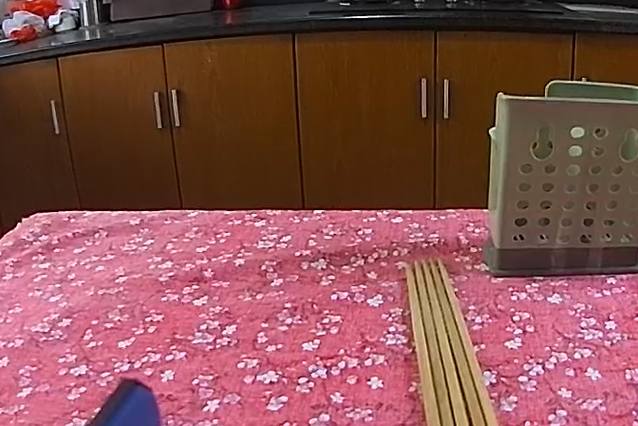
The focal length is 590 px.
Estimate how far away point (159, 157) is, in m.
1.620
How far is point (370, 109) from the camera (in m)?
1.570
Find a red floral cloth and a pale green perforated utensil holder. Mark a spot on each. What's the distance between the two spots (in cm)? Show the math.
Red floral cloth: at (217, 364), depth ≈ 34.5 cm
Pale green perforated utensil holder: at (577, 179), depth ≈ 42.5 cm
Gap in the image plane ≈ 27.5 cm
Depth gap = 42.5 - 34.5 = 8.0 cm
Distance = sqrt(gap in the image plane^2 + depth gap^2) = sqrt(27.5^2 + 8.0^2) = 28.6 cm
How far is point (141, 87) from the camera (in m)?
1.535
